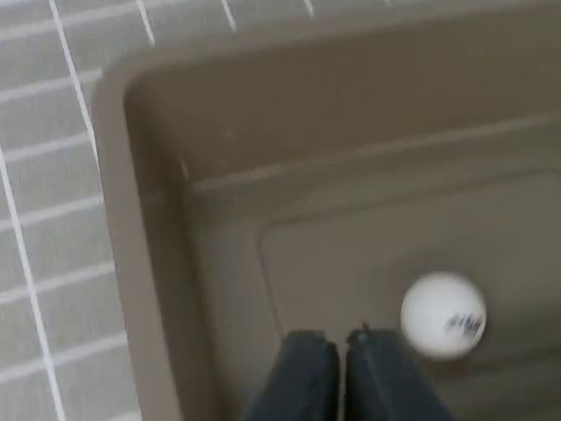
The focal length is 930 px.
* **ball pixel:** <442, 316>
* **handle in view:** 0
